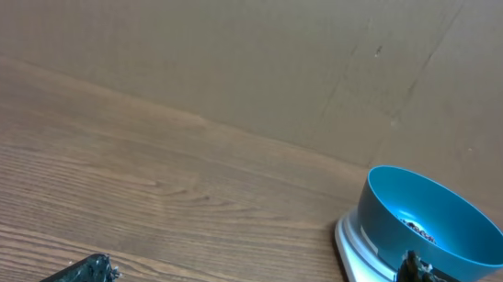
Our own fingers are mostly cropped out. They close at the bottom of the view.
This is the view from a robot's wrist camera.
closer to fingertips, the bowl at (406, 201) vs the white scale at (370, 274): The white scale.
